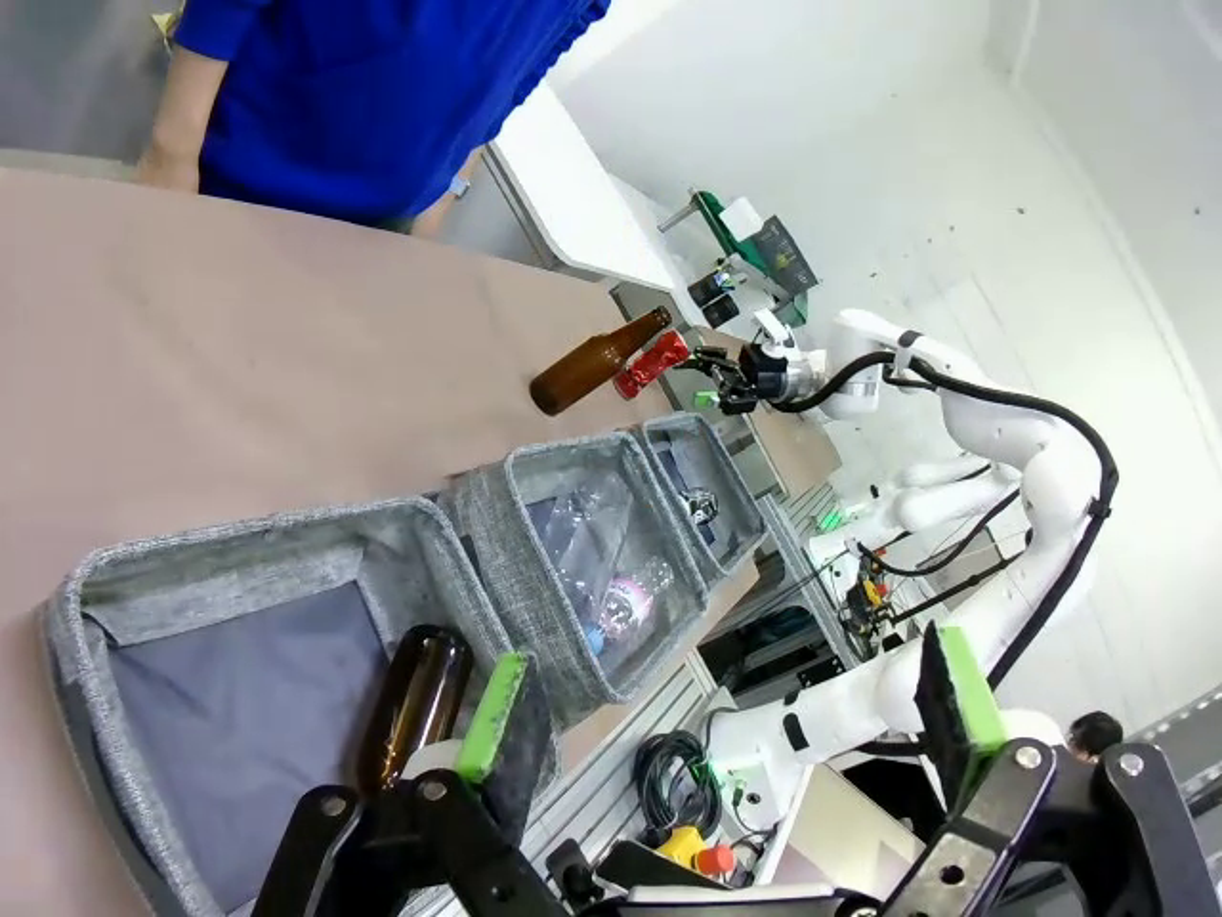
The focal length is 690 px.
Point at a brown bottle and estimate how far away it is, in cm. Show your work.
Location: (592, 363)
Edges: (537, 402), (667, 312)
Size in pixels = sqrt((667 - 537)^2 + (402 - 312)^2) = 158 px
Actual size ≈ 19.1 cm
Distance = focal length * actual size / size in pixels = 690 * 19.1 / 158 = 83.4 cm
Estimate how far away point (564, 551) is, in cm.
71.1
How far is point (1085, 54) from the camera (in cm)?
193.6
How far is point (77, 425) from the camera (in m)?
0.344
